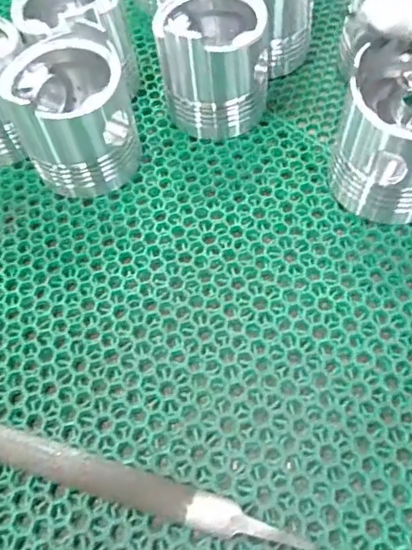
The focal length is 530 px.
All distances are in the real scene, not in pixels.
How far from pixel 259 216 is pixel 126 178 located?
11.3cm

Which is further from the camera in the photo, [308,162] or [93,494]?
[308,162]

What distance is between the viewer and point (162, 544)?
0.957ft

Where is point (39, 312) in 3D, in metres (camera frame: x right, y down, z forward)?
(-0.114, 0.025, 0.366)

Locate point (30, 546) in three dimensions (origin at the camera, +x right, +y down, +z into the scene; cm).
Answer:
(-9.6, 14.8, 29.7)

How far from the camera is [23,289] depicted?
0.376 metres

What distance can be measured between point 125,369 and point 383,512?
0.562 feet

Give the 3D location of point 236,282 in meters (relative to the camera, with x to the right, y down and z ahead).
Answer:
(0.021, 0.005, 0.365)

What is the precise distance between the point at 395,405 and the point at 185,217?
7.66 inches

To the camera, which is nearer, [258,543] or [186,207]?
[258,543]

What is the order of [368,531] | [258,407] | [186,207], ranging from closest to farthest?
[368,531]
[258,407]
[186,207]

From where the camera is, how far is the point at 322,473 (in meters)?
0.303

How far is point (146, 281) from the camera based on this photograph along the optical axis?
37.1 cm

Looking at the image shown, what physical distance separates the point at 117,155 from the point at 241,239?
0.120 m

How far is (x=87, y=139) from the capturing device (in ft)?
1.281

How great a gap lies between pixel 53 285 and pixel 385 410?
9.23 inches

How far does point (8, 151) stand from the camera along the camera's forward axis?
0.449 metres

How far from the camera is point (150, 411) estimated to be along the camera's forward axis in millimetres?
326

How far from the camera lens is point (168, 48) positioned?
1.233ft

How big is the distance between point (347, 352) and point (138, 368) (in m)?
0.133

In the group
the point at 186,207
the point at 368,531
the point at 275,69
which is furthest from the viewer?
the point at 275,69

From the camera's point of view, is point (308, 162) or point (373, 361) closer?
point (373, 361)

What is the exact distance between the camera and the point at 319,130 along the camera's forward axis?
1.410ft
